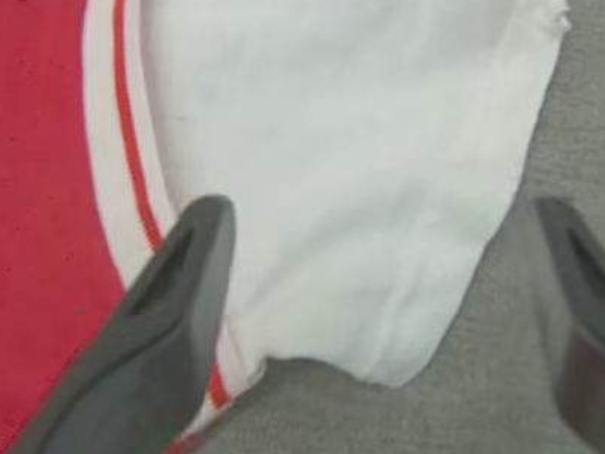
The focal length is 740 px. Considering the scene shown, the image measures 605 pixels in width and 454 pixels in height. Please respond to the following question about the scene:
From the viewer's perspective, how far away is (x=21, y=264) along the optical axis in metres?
0.169

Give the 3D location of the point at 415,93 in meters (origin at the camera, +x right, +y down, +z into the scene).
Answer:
(0.029, -0.035, 0.188)

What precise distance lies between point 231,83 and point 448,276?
0.073 meters

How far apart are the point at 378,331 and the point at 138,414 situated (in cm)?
9.7

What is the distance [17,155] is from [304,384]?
87 millimetres

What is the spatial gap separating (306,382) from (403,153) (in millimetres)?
60

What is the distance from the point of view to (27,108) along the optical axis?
7.22 inches

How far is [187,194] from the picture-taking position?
6.91 inches

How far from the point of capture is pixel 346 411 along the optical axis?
167mm

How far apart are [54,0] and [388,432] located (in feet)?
0.450

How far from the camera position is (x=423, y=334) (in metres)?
0.171

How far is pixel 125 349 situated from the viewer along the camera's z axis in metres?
0.082

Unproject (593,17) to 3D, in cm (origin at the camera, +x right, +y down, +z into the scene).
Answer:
(8.7, -6.3, 20.9)

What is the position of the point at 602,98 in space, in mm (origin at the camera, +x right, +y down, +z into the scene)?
(84, -36, 198)

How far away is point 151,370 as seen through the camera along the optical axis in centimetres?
8.2

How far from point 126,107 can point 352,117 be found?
56 millimetres

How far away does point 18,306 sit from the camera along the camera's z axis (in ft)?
0.545

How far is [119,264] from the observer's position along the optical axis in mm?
167
